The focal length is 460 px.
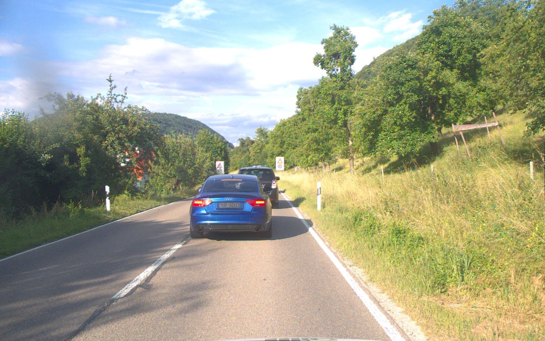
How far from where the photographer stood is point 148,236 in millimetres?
10758

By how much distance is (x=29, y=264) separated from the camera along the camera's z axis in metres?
7.71

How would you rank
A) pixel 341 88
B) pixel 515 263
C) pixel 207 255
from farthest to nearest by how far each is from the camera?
1. pixel 341 88
2. pixel 207 255
3. pixel 515 263

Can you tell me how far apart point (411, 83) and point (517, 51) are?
432 inches

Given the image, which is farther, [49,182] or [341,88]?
[341,88]

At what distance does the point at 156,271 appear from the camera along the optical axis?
22.4ft

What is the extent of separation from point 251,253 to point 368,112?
60.8 ft

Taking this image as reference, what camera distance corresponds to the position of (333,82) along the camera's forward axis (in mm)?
30937

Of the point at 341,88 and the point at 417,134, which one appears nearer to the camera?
the point at 417,134

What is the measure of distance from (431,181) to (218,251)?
7489 millimetres

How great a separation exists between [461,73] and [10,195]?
23414 mm

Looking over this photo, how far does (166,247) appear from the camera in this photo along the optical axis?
9.11 metres

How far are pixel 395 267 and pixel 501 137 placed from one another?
19.4m

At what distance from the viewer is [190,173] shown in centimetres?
4771

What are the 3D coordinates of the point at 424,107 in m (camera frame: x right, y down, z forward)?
(9.01, -3.48, 27.94)

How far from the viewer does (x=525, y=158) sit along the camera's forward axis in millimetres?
18066

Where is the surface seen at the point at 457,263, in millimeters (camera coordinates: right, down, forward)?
(2357, 1194, 5973)

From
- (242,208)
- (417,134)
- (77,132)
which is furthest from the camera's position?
(417,134)

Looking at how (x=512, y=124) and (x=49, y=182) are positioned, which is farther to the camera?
(x=512, y=124)

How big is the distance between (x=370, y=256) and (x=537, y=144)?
51.4 feet

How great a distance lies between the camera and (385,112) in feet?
85.7

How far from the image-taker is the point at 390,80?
23346 millimetres

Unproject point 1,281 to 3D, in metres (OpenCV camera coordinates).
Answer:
(-3.93, 1.55, 6.54)
